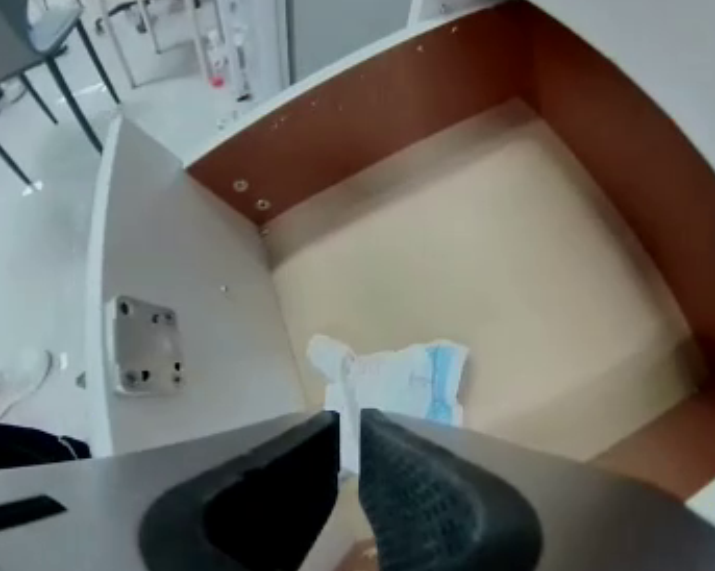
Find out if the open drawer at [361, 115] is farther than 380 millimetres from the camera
no
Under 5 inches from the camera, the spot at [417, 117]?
no
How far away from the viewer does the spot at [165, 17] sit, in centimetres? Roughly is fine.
Somewhere near 133 centimetres.
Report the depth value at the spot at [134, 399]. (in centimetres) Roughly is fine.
Approximately 12 centimetres.
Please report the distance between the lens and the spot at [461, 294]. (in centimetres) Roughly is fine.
26 centimetres.
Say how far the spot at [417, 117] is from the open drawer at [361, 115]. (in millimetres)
57 millimetres
